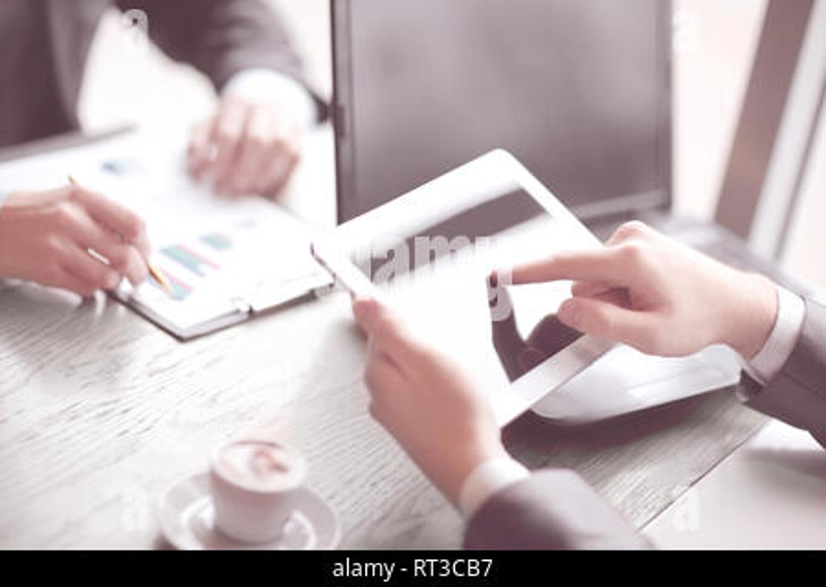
**Question:** From where the camera stands, is the white coffee cup or the white shirt cuff at [779, 338] closer?
**Answer:** white coffee cup

**Question:** In this picture, how far from the camera is the white digital tablet (meters)?
**Answer:** 1.29

**Question:** What is the distance between the camera and the saucer (meters)?
**Answer:** 1.08

**Question:** How far away does the point at [547, 127] sit from the point where this was shot (meters)?
**Answer:** 1.54

**Question:** What's the straight distance from the white coffee cup at [256, 488] over to the white shirt cuff at [779, 338] (meters)?
**Answer:** 0.48

**Question:** So how far is the white digital tablet at [457, 272] from the saucer at [204, 536] (meters)?
**Answer:** 0.34

**Question:** What's the distance to the point at [626, 79] from the camera position (meters)?
**Answer:** 1.60

